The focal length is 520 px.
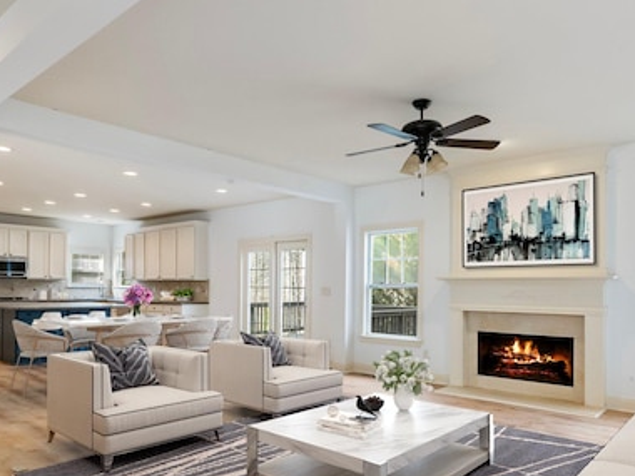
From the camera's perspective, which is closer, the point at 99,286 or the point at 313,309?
the point at 313,309

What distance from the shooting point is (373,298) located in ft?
24.1

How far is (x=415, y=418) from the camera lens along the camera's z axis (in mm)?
3309

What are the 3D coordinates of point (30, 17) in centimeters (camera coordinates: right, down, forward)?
(-134, -102, 249)

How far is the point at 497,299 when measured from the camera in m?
5.96

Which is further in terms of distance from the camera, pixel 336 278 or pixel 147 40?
pixel 336 278

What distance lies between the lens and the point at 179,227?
32.2 ft

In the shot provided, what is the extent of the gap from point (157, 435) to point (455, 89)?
320cm

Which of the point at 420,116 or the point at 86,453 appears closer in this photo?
the point at 86,453

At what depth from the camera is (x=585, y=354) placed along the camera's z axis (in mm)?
5341

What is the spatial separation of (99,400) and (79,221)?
355 inches

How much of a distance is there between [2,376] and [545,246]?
266 inches

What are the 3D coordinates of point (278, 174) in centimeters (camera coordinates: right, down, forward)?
(-48, -75, 637)

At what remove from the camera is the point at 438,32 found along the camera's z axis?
10.0 feet

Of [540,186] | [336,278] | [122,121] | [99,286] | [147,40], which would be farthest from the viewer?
[99,286]

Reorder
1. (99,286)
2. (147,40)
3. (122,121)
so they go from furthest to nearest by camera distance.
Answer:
1. (99,286)
2. (122,121)
3. (147,40)

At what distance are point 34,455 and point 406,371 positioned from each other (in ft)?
8.81

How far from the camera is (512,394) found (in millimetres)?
5807

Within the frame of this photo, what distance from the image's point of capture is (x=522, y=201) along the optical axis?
583cm

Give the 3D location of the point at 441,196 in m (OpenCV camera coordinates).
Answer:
(1.55, -0.50, 6.64)

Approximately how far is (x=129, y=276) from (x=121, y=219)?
1251mm

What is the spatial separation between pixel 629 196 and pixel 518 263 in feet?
3.97

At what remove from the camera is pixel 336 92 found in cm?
395
